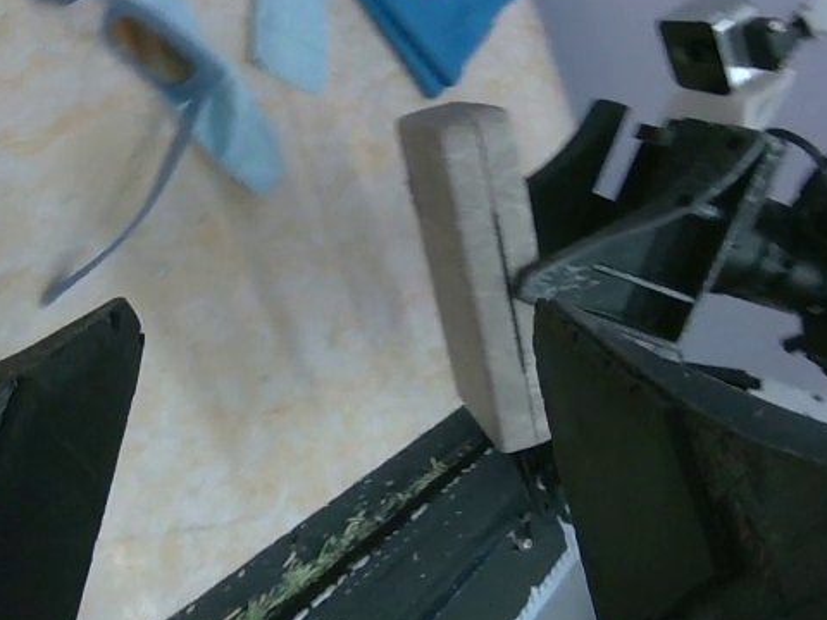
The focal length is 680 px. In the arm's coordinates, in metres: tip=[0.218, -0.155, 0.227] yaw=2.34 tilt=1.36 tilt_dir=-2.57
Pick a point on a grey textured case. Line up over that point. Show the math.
Grey textured case: pixel (467, 181)
Going straight down, the gripper lands at: (21, 418)
Offset right in the image ≈ 0.105 m
Offset up in the image ≈ 0.087 m
Image right, in the arm's axes = (cos(yaw), sin(yaw)) = (cos(2.34), sin(2.34)) = (-0.696, 0.718)
Image up, in the arm's axes = (-sin(yaw), cos(yaw)) = (-0.718, -0.696)
Move = offset right · image right + offset up · image up = 0.105 · (-0.696, 0.718) + 0.087 · (-0.718, -0.696) = (-0.136, 0.015) m
Target = tip + move = (0.218, -0.155) + (-0.136, 0.015) = (0.082, -0.140) m
Distance to move = √((-0.136)² + 0.015²) = 0.137 m
Already lined up (within 0.02 m)? 0.137 ≥ 0.02, so no
